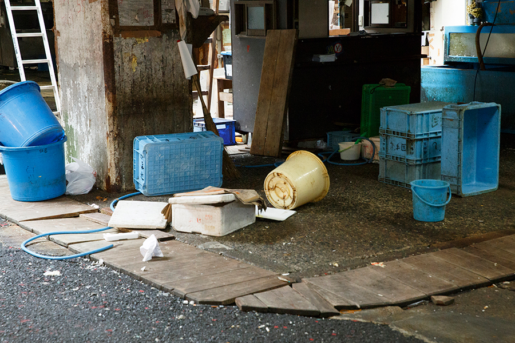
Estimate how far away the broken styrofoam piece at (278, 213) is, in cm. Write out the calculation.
Opposite edges: (255, 206), (296, 212)
Actual span ≈ 35.5 cm
Span in the image = √((296 − 255)² + (212 − 206)²) = 41 px
Focal length ≈ 580 px
Depth = focal length × actual span / span in the image = 580 × 35.5 / 41 = 502.2 cm
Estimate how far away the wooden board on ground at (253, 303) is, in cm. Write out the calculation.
Opposite edges: (235, 303), (266, 305)
Actual span ≈ 17.5 cm
Span in the image = √((266 − 235)² + (305 − 303)²) = 31 px
Depth = focal length × actual span / span in the image = 580 × 17.5 / 31 = 327.4 cm
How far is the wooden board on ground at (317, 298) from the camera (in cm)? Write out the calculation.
Opposite edges: (296, 282), (332, 315)
Actual span ≈ 28.2 cm
Span in the image = √((332 − 296)² + (315 − 282)²) = 49 px
Depth = focal length × actual span / span in the image = 580 × 28.2 / 49 = 333.8 cm
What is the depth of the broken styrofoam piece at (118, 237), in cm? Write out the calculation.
Opposite edges: (103, 237), (138, 235)
Actual span ≈ 27.6 cm
Span in the image = √((138 − 103)² + (237 − 235)²) = 35 px
Depth = focal length × actual span / span in the image = 580 × 27.6 / 35 = 457.4 cm
